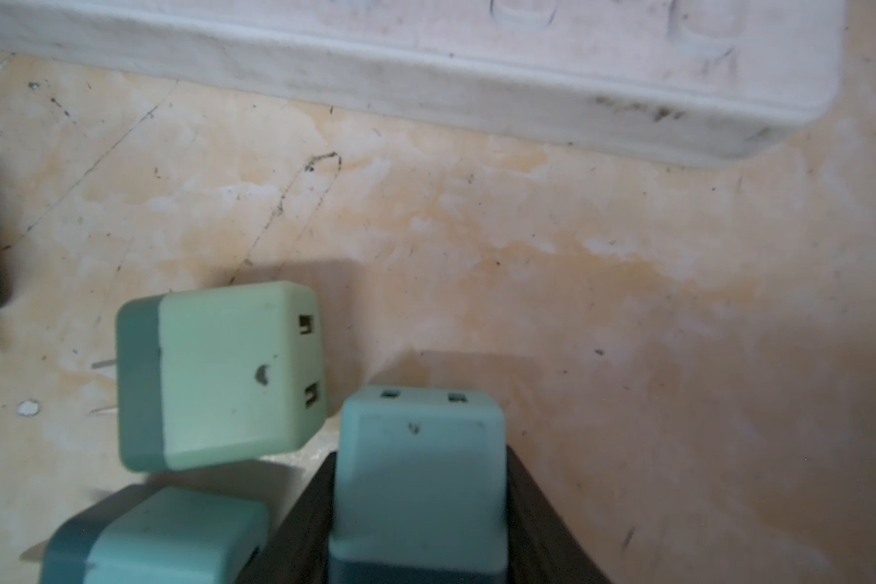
> Which side of the green plug at pixel <219, 374> would you tap to send it away from the middle of the picture, right or left?
right
> After rotating the image 360 degrees, is the white power strip at pixel <397, 66> on the right or left of the green plug at pixel <219, 374>?
right
